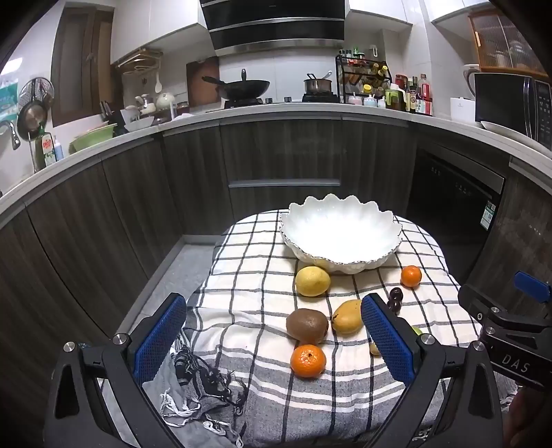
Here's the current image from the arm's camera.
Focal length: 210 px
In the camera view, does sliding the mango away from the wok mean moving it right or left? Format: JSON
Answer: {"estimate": "right"}
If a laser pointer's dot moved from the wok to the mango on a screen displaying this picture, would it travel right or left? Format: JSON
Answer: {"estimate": "right"}
